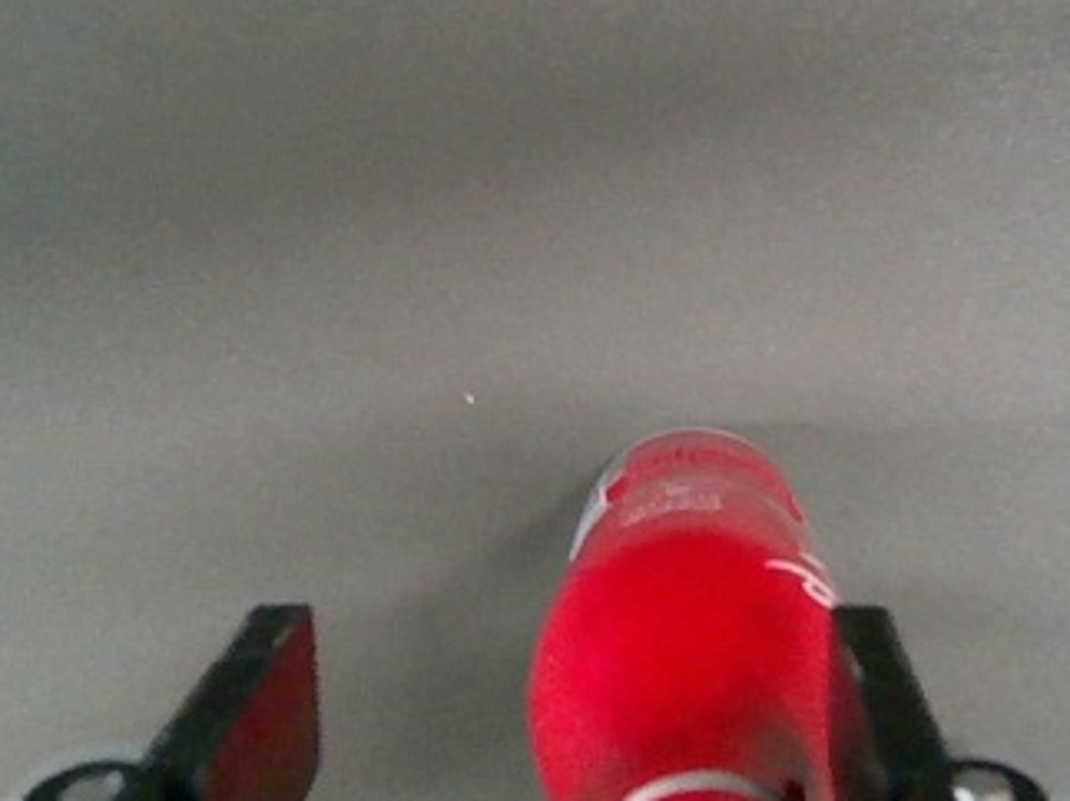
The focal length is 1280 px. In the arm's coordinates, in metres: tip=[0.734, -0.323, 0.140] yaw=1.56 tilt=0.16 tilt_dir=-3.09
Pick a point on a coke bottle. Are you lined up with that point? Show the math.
Coke bottle: at (687, 700)
Going straight down, the gripper lands at: (575, 578)
Error right in the image ≈ 0.016 m
Error up in the image ≈ -0.007 m
Image right, in the arm's axes = (cos(yaw), sin(yaw)) = (cos(1.56), sin(1.56)) = (0.011, 1.000)
Image up, in the arm's axes = (-sin(yaw), cos(yaw)) = (-1.000, 0.011)
Move = error right · image right + error up · image up = 0.016 · (0.011, 1.000) + (-0.007) · (-1.000, 0.011) = (0.007, 0.016) m
New position = tip + move = (0.734, -0.323) + (0.007, 0.016) = (0.741, -0.307) m
Distance to move = √(0.007² + 0.016²) = 0.017 m
Lined up (within 0.02 m)? 0.017 < 0.02, so yes
